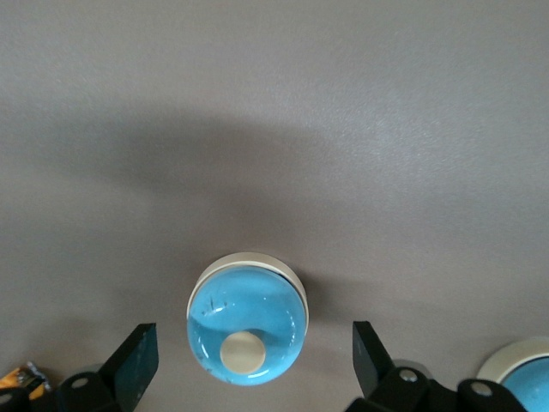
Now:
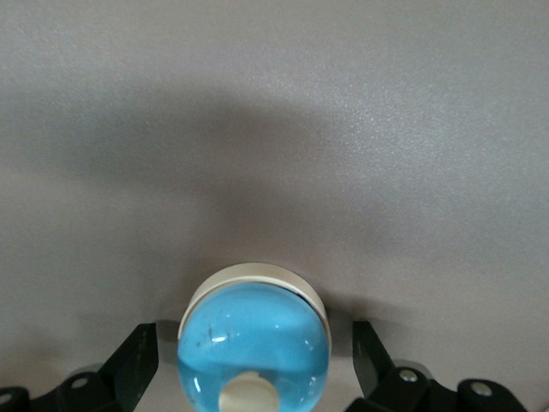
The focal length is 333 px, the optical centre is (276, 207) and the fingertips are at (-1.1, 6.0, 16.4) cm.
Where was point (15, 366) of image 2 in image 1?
[57, 345]
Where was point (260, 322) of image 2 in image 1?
[250, 295]
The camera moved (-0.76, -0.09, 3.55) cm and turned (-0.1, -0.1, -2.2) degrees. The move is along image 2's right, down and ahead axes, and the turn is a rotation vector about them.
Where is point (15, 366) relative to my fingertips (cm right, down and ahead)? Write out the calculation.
In image 1: (57, 345)
Lens distortion: small
Corrected for the turn = (57, 345) rotated by (0.1, 0.1, 2.2) degrees = (53, 336)
Shift in x = 53 - 15 = 38 px
Pixels from centre = 53 - 276 = -223 px
Depth = (focal length · move right - pixels from centre · move ahead) / shift = (333 · (-0.76) - (-223) · 3.55) / 38 = (-253.08 - (-791.65)) / 38 = 538.57 / 38 = 14.2 cm
Right of the camera ≈ -11.3 cm
Down from the camera ≈ 6.8 cm
From the fingertips = (right, down, depth) - fingertips = (-11.3, 6.8, 14.2) - (-1.1, 6.0, 16.4) = (-10.2, 0.8, -2.2) cm
Between the fingers? no
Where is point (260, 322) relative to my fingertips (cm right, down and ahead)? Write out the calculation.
In image 1: (250, 295)
Lens distortion: small
Corrected for the turn = (250, 295) rotated by (0.1, 0.1, 2.2) degrees = (247, 293)
Shift in y = 293 - 322 = -29 px
Pixels from centre = 293 - 207 = 86 px
Depth = (focal length · move down - pixels from centre · move ahead) / shift = (333 · (-0.09) - 86 · 3.55) / (-29) = (-29.97 - 305.3) / (-29) = -335.27 / (-29) = 11.6 cm
Right of the camera = (x - centre x) · depth / focal length = (260 - 276) · 11.6 / 333 = -0.6 cm
Down from the camera = (y - centre y) · depth / focal length = (322 - 207) · 11.6 / 333 = 4.0 cm
From the fingertips = (right, down, depth) - fingertips = (-0.6, 4.0, 11.6) - (-1.1, 6.0, 16.4) = (0.5, -2.0, -4.8) cm
Between the fingers? no
